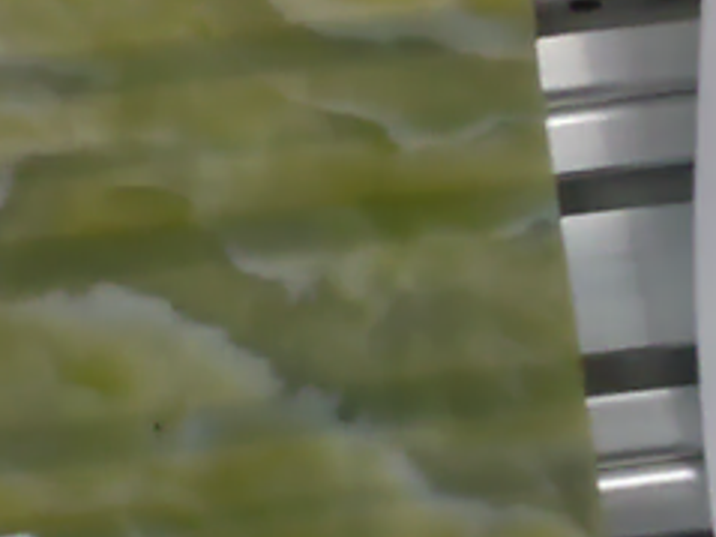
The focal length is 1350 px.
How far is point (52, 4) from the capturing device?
0.28 m

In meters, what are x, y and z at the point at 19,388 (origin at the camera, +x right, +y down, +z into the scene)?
(-0.070, 0.025, 0.275)

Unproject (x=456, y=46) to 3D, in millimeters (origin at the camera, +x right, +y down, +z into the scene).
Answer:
(21, -48, 296)

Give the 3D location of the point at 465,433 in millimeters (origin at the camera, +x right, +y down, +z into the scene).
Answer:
(22, 35, 291)

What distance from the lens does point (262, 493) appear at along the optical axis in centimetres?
28.3

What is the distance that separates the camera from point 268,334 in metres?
0.28

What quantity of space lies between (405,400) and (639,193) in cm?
6.8

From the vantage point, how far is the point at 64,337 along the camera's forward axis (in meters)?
0.28

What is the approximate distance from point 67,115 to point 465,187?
0.283 ft

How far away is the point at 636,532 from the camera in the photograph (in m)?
0.30

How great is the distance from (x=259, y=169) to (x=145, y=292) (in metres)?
0.04

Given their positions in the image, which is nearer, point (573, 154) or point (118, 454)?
point (118, 454)

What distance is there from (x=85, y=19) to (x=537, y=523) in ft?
0.47

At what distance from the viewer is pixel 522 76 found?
29.8cm

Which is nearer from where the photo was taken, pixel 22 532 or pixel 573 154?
pixel 22 532

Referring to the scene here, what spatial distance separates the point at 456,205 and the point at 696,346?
6.0 cm

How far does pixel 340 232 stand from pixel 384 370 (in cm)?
3.1

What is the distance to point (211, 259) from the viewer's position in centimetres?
28.4

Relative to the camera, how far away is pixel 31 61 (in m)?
0.28

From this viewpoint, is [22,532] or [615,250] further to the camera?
[615,250]

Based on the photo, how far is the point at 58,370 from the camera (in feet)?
0.91
